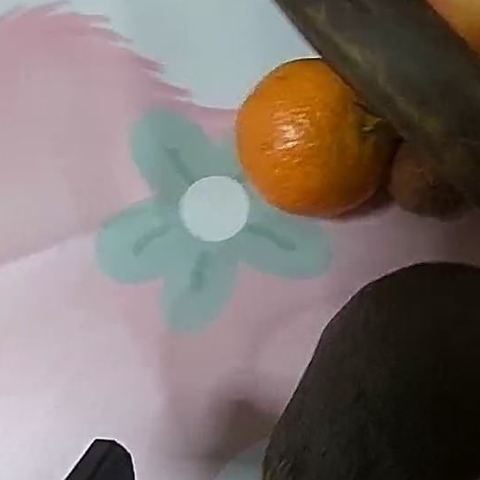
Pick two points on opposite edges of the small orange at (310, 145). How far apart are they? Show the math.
Actual size ≈ 4.3 cm
Edge pixels: (254, 89), (364, 200)
Size in the image = √((364 − 254)² + (200 − 89)²) = 156 px
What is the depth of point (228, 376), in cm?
16.2
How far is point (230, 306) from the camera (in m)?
0.164
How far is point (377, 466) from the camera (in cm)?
11.9
